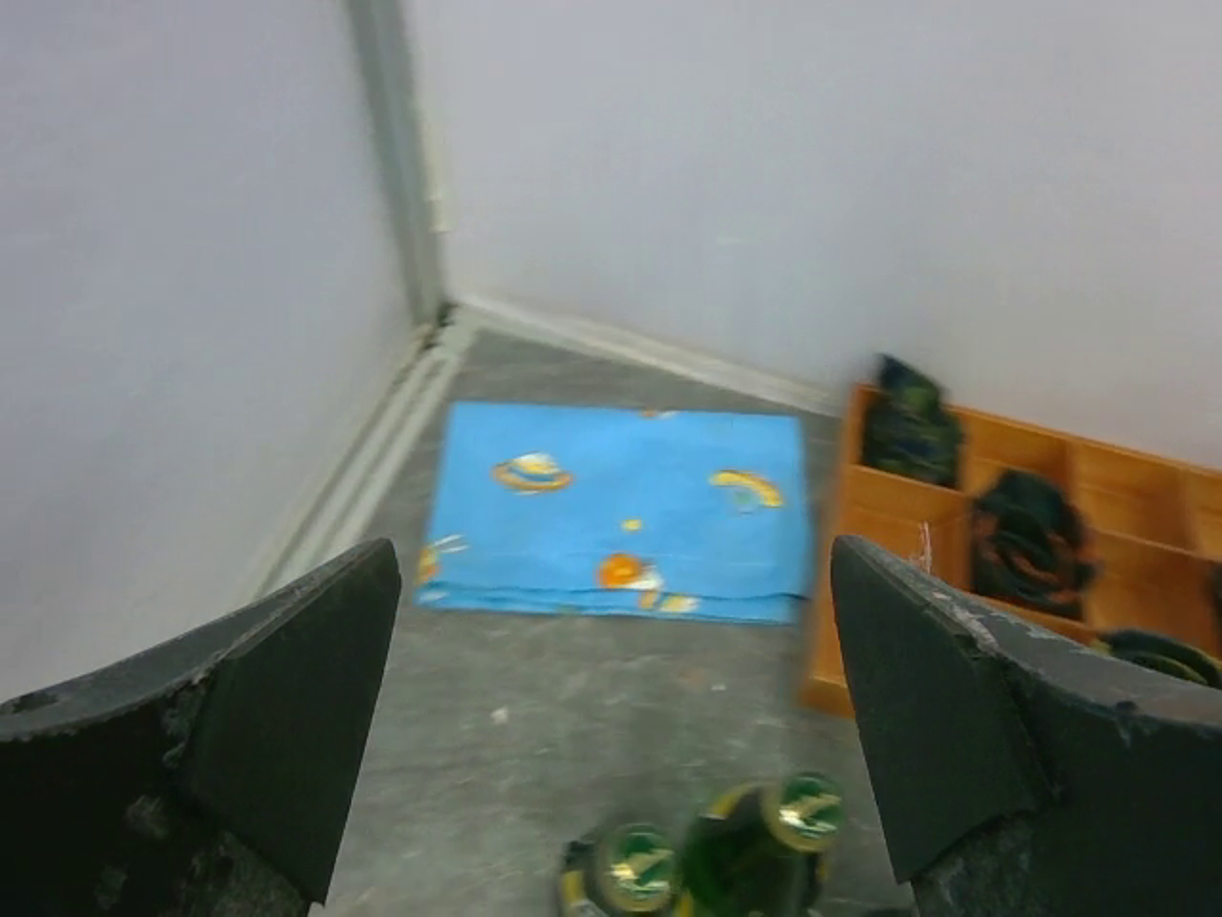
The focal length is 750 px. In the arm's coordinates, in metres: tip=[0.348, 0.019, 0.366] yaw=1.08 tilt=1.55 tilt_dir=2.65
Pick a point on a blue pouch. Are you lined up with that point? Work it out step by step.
Blue pouch: at (611, 507)
Spot straight below the gripper: (568, 875)
Offset right in the image: about 0.023 m
Offset up in the image: about 0.242 m
Image right, in the arm's axes = (cos(yaw), sin(yaw)) = (cos(1.08), sin(1.08)) = (0.471, 0.882)
Image up, in the arm's axes = (-sin(yaw), cos(yaw)) = (-0.882, 0.471)
Move = offset right * image right + offset up * image up = 0.023 * (0.471, 0.882) + 0.242 * (-0.882, 0.471) = (-0.203, 0.134) m
New position = tip + move = (0.348, 0.019) + (-0.203, 0.134) = (0.145, 0.153) m
Length of the move = sqrt((-0.203)^2 + 0.134^2) = 0.243 m
Lined up (within 0.02 m)? 0.243 >= 0.02, so no
